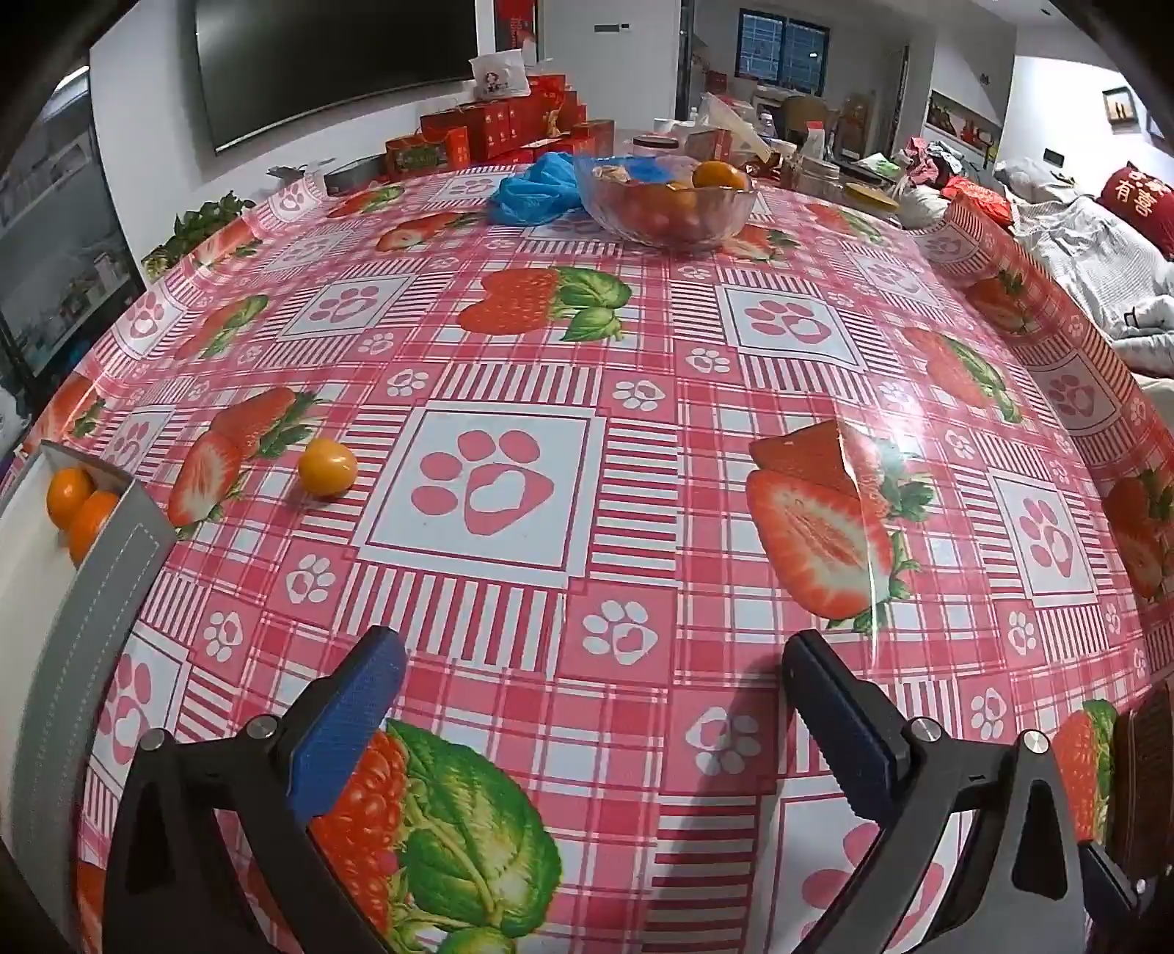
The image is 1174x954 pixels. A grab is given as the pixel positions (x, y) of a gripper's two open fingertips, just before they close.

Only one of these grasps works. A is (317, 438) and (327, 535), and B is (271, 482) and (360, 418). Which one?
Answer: A

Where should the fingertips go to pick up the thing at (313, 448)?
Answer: [[286, 514], [382, 443]]

